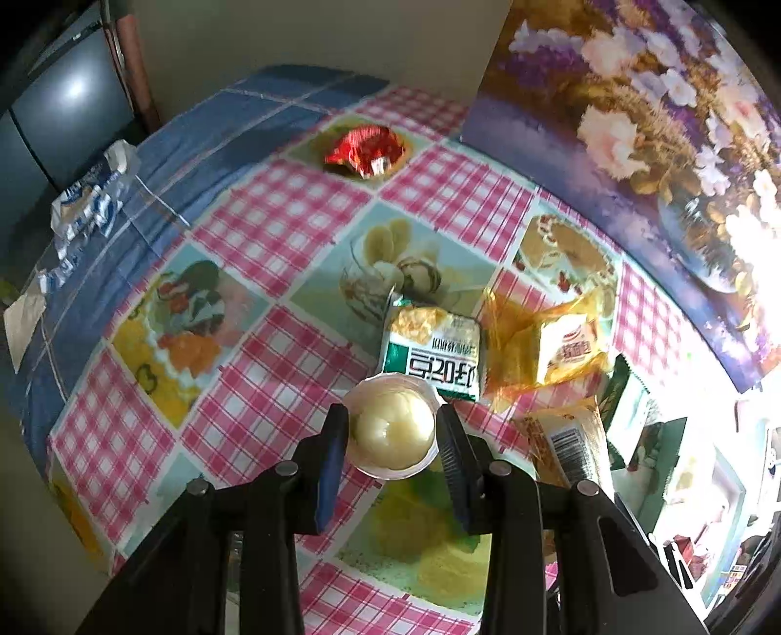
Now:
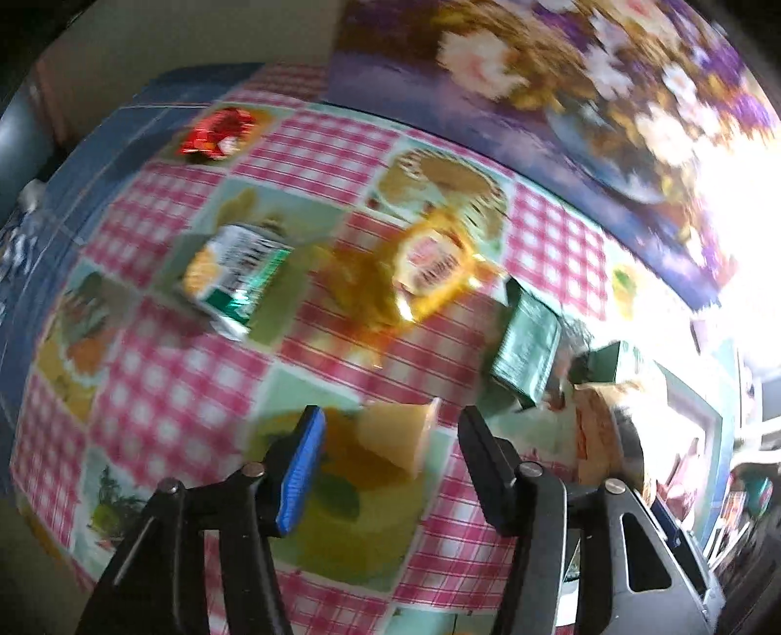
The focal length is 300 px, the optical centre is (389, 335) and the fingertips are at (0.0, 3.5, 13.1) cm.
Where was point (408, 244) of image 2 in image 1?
[558, 322]
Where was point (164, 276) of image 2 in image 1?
[304, 289]
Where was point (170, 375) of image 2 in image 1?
[306, 399]
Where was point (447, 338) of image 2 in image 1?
[568, 401]
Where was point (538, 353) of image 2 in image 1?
[633, 424]
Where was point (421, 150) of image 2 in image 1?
[553, 216]
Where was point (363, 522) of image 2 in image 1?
[477, 553]
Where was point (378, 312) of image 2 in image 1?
[521, 371]
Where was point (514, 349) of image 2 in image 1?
[619, 419]
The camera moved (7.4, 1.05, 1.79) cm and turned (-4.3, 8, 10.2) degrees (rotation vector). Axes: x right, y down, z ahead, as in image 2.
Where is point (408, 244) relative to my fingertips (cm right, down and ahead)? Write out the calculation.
Match in image 1: (558, 322)
Lens distortion: too large to triangulate
Depth by eye: about 16.0 cm
Right of the camera: about 1.1 cm
Down from the camera: about -5.0 cm
Offset = (right, down, depth) - fingertips = (1.1, -5.0, 16.0) - (0.0, 3.5, 13.1) = (1.1, -8.5, 2.9) cm
Is that point where the fingertips would close? no
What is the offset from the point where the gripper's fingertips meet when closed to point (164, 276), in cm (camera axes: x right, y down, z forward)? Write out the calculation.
Match in image 1: (304, 289)
Lens distortion: too large to triangulate
Depth by eye: about 17.5 cm
Right of the camera: about -16.8 cm
Down from the camera: about -4.4 cm
Offset = (right, down, depth) - fingertips = (-16.8, -4.4, 17.5) - (0.0, 3.5, 13.1) = (-16.8, -7.9, 4.4) cm
Is that point where the fingertips would close? no
